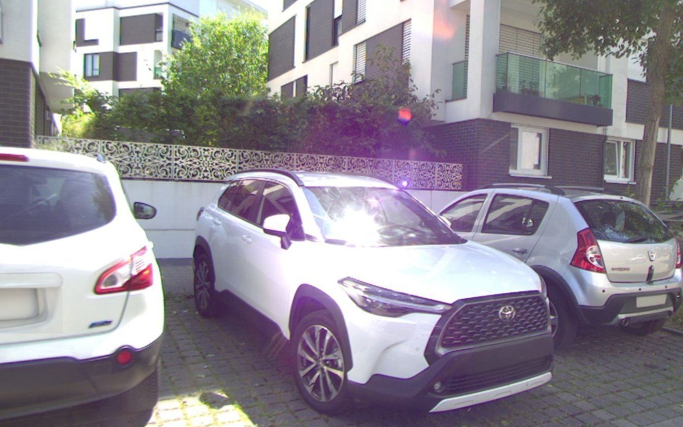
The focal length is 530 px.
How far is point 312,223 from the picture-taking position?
4.06 metres

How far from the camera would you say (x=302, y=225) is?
415 cm

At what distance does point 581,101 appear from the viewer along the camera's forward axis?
43.8 feet

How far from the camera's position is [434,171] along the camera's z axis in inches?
556

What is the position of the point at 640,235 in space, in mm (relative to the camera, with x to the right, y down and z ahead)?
(2898, 204, 4974)

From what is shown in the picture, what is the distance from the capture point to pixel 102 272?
2904mm

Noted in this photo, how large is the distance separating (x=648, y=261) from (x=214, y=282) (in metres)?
4.28

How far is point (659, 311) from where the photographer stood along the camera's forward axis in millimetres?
5109

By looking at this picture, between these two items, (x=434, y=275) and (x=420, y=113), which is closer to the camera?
(x=434, y=275)

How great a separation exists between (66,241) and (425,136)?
1225 cm

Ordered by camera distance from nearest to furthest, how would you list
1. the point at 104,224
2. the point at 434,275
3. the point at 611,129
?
the point at 104,224
the point at 434,275
the point at 611,129

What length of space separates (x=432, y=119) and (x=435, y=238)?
10.2 m

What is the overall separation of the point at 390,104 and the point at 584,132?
6.04m

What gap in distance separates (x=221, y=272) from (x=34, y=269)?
8.85 feet

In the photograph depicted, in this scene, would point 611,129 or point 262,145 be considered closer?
point 262,145

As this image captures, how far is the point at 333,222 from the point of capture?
4.13m

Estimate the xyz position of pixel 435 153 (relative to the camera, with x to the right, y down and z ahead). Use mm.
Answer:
(2518, -1533, 14013)

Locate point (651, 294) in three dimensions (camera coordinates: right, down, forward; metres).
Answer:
(3.04, 0.77, 5.03)

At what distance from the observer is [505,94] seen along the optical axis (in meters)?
12.3

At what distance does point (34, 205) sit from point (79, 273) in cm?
51

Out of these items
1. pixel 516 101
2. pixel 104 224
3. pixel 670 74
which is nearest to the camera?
pixel 104 224

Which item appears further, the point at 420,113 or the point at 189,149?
the point at 420,113

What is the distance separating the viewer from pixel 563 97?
13.1 metres
